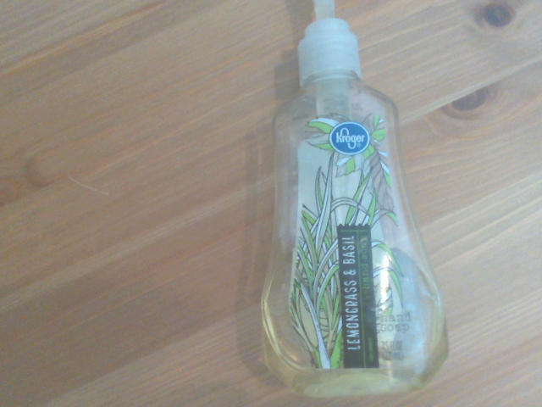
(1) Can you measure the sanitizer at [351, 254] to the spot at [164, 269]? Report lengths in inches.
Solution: Approximately 3.6 inches
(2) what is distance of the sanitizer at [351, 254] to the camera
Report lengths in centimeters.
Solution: Approximately 20.0 centimeters
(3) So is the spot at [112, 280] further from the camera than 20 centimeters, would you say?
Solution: Yes
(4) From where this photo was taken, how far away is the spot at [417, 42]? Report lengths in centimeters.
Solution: Approximately 25.0 centimeters
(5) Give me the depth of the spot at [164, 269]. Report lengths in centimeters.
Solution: Approximately 24.0 centimeters
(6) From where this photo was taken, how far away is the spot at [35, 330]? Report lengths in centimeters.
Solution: Approximately 23.9 centimeters
